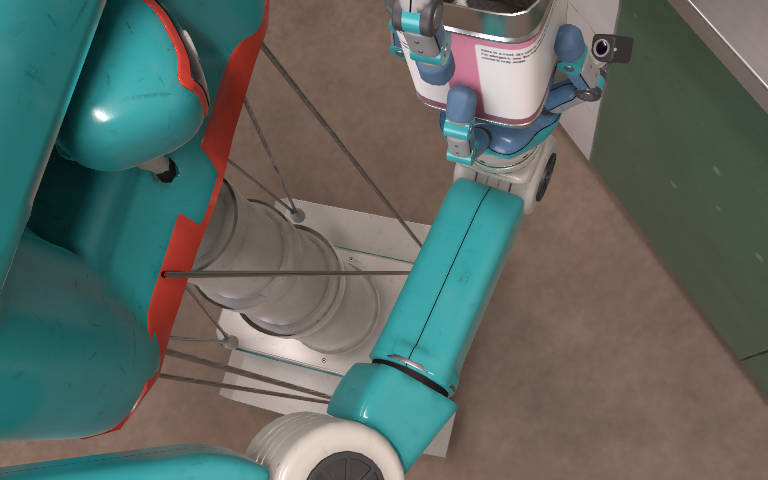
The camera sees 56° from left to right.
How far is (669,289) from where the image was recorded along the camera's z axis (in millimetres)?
1466

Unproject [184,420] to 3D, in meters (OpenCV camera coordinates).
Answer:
(-0.448, 0.405, 1.610)

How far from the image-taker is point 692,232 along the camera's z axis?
111.3cm

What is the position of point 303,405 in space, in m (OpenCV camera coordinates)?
(-0.161, 0.330, 1.429)

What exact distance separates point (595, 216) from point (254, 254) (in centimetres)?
93.3

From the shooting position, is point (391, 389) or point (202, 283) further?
point (202, 283)

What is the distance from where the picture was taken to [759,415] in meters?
1.375

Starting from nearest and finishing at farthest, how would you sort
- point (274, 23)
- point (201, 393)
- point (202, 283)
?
point (202, 283) → point (201, 393) → point (274, 23)

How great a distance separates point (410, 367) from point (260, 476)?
12.5 cm

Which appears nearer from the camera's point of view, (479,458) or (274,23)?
(479,458)

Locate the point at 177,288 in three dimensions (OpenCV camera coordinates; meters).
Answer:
(-0.163, 0.038, 0.567)

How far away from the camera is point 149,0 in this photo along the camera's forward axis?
458 millimetres

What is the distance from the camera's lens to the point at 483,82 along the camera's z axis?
0.361 meters

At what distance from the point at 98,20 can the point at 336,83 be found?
1.366m

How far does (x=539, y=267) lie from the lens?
60.31 inches

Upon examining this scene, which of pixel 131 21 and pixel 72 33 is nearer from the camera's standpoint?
pixel 72 33

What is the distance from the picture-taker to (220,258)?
0.756 metres

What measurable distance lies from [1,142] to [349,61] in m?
1.455

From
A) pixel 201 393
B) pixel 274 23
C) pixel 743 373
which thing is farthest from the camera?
pixel 274 23

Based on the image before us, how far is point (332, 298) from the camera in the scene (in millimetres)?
1067

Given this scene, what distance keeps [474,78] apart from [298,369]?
1.164 meters

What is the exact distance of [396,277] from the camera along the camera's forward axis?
1.344m

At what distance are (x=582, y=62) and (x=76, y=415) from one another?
0.380 metres
